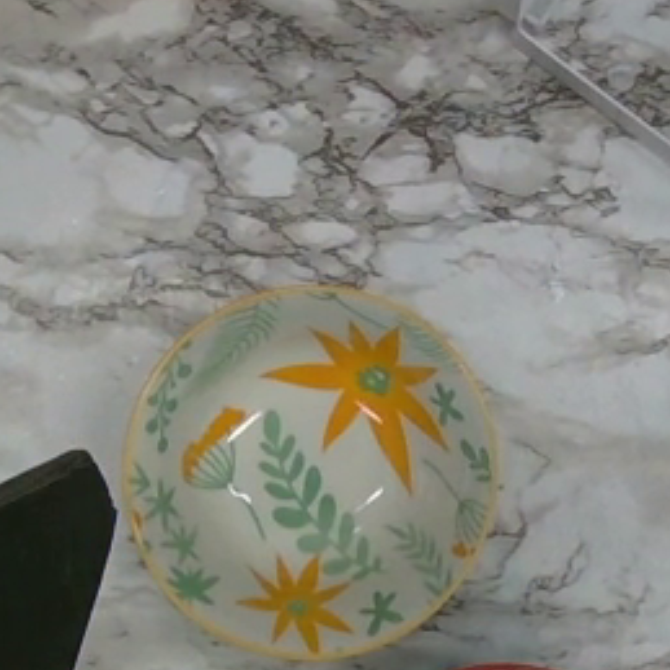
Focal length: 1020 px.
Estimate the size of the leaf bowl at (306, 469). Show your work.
Real size ≈ 12.1 cm
Edges: (122, 474), (497, 474)
Apparent size = 497 - 122 = 375 px
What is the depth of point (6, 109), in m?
0.37
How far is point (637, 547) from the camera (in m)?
0.40
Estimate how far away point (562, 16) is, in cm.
40.3
